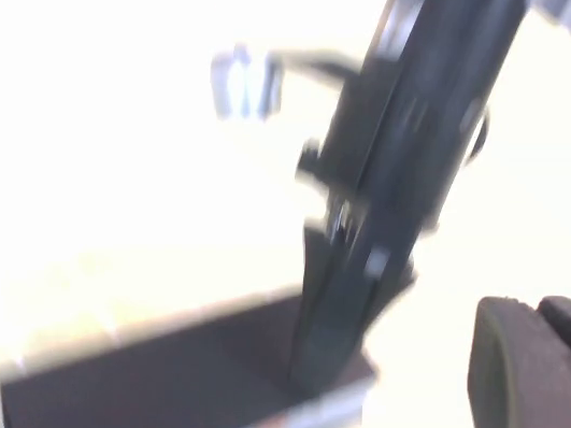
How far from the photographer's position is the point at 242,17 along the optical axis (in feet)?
2.23

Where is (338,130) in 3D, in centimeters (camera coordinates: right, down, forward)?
(2.2, -3.5, 27.1)

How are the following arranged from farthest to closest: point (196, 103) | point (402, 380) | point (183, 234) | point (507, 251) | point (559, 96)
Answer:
point (559, 96), point (196, 103), point (507, 251), point (183, 234), point (402, 380)

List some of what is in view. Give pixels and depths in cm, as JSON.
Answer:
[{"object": "case", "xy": [157, 396], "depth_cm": 28.9}]

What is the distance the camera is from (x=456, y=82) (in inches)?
9.83

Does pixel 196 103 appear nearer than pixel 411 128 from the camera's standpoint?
No

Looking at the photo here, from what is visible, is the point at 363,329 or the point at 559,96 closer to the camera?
the point at 363,329

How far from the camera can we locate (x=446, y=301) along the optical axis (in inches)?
17.27

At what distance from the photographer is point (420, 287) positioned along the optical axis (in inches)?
17.45

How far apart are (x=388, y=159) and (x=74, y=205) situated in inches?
9.92

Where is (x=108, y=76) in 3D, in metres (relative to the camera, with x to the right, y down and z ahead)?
(-0.149, -0.116, 0.547)

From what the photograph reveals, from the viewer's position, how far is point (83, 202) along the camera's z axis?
43.5 cm

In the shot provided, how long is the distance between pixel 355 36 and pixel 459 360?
41.4 cm

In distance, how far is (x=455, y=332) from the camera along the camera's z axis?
1.377 ft

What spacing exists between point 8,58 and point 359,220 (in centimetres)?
39.7

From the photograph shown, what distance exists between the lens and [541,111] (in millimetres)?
668

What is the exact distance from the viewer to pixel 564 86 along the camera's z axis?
2.373 ft

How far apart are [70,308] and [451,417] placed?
225 millimetres
